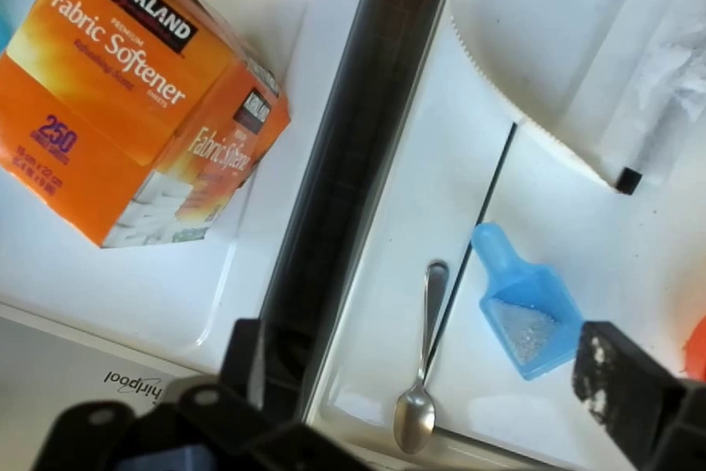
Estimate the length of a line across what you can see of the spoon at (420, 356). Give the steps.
True span ≈ 16.3 cm
Endpoints: (411, 454), (429, 266)
Span in the image = √((429 - 411)² + (454 - 266)²) = 189 px
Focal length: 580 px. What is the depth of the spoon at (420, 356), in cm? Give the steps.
Depth = focal length · true span / span in the image = 580 · 16.3 / 189 = 50.0 cm
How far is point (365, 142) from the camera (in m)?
0.489
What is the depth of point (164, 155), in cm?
30.5
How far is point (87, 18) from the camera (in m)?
0.299
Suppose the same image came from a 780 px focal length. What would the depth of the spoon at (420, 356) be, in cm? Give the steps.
Depth = focal length · true span / span in the image = 780 · 16.3 / 189 = 67.3 cm
